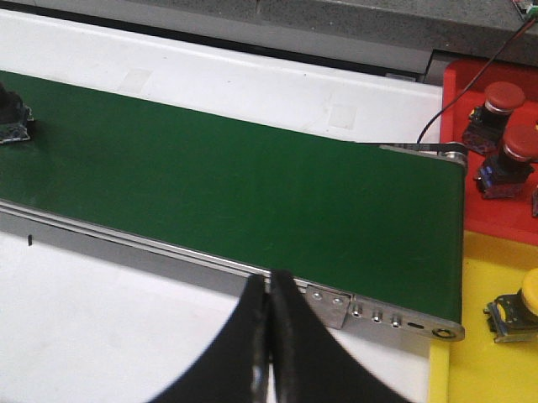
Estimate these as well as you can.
What does the red cap at [505, 96] measure across (inches)?
Answer:
1.4 inches
How far into the scene is the red cap at [505, 96], counting from the camera (inches)?
Answer:
16.2 inches
